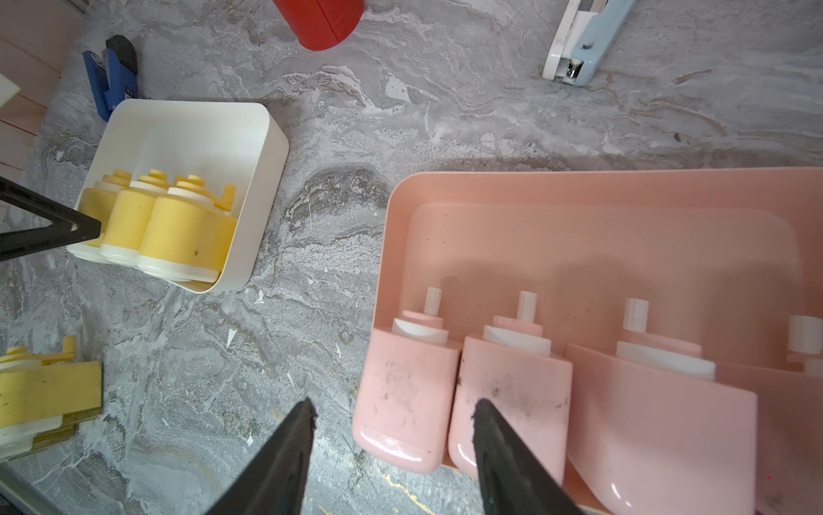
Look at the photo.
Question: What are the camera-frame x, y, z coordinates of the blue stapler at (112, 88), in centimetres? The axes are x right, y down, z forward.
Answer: (-40.7, -22.3, 41.5)

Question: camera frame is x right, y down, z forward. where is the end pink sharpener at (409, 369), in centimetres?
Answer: (0.8, 5.9, 15.8)

